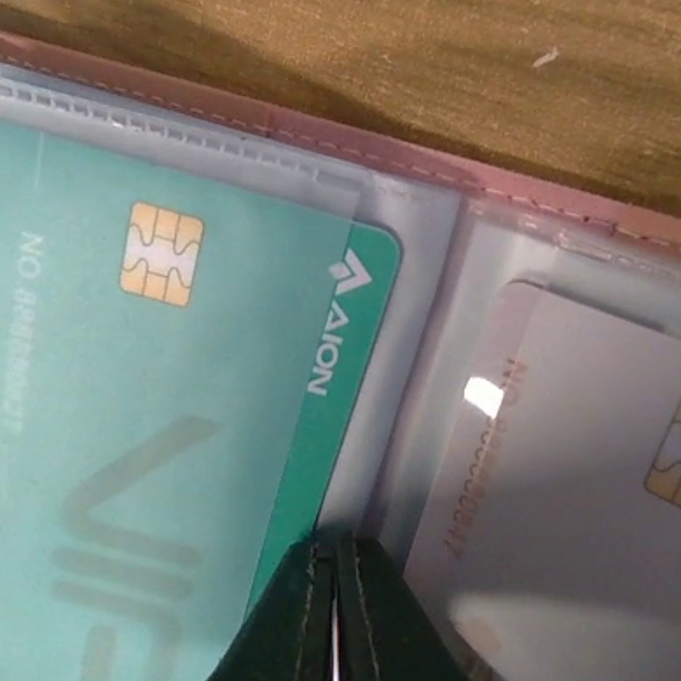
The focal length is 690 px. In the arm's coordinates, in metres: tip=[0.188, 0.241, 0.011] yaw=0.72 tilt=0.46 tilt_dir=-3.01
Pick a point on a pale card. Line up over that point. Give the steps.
Pale card: pixel (662, 515)
Going straight down, the gripper lands at: (346, 565)
Offset right in the picture ≈ 0.039 m
Offset up in the picture ≈ 0.019 m
Picture right, in the arm's axes = (cos(yaw), sin(yaw)) = (cos(0.72), sin(0.72)) = (0.752, 0.659)
Picture up, in the arm's axes = (-sin(yaw), cos(yaw)) = (-0.659, 0.752)
Move = offset right × picture right + offset up × picture up = 0.039 × (0.752, 0.659) + 0.019 × (-0.659, 0.752) = (0.017, 0.040) m
New position = tip + move = (0.188, 0.241) + (0.017, 0.040) = (0.205, 0.281) m
Distance to move = √(0.017² + 0.040²) = 0.043 m
Already lined up (within 0.02 m)? 0.043 ≥ 0.02, so no
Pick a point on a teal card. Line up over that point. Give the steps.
Teal card: pixel (103, 428)
Going straight down, the gripper lands at: (346, 565)
Offset right in the picture ≈ -0.027 m
Offset up in the picture ≈ 0.024 m
Picture right, in the arm's axes = (cos(yaw), sin(yaw)) = (cos(0.72), sin(0.72)) = (0.752, 0.659)
Picture up, in the arm's axes = (-sin(yaw), cos(yaw)) = (-0.659, 0.752)
Move = offset right × picture right + offset up × picture up = -0.027 × (0.752, 0.659) + 0.024 × (-0.659, 0.752) = (-0.036, 0.000) m
New position = tip + move = (0.188, 0.241) + (-0.036, 0.000) = (0.152, 0.241) m
Distance to move = √((-0.036)² + 0.000²) = 0.036 m
Already lined up (within 0.02 m)? 0.036 ≥ 0.02, so no
